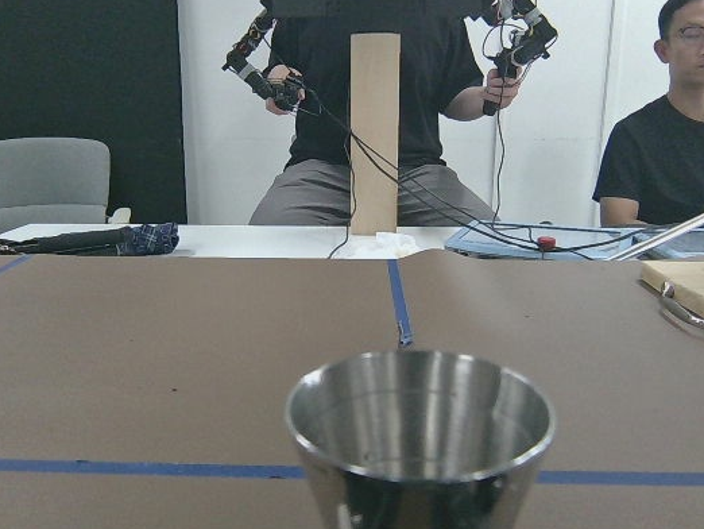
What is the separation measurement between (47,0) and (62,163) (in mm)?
586

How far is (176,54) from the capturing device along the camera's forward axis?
2291mm

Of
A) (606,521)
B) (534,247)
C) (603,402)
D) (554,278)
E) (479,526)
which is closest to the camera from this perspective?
(479,526)

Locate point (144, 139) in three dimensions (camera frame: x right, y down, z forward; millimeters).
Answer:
(-782, -472, 2344)

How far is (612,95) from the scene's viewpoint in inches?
98.12

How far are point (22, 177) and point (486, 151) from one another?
5.770 ft

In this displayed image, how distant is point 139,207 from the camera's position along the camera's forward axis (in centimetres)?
239.3

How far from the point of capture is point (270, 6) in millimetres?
1188

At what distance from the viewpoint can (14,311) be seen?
1.696 feet

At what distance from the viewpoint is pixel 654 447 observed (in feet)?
1.053

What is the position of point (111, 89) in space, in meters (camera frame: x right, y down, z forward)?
(-0.892, -0.647, 2.291)

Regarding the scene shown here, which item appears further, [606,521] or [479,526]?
[606,521]

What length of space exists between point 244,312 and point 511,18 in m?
0.938

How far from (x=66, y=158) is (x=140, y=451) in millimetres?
2195

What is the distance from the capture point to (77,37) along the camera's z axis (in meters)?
2.240

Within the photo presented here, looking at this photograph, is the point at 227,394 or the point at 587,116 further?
the point at 587,116

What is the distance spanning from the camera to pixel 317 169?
1.588 m

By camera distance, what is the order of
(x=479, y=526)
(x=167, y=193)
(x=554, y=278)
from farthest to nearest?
(x=167, y=193), (x=554, y=278), (x=479, y=526)

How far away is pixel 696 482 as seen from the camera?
29.2 cm

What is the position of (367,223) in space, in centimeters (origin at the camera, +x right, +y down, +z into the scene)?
(3.1, -8.4, 127.7)

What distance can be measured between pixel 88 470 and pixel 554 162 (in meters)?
2.499

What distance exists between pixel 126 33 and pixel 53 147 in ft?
1.621

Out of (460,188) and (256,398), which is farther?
(460,188)
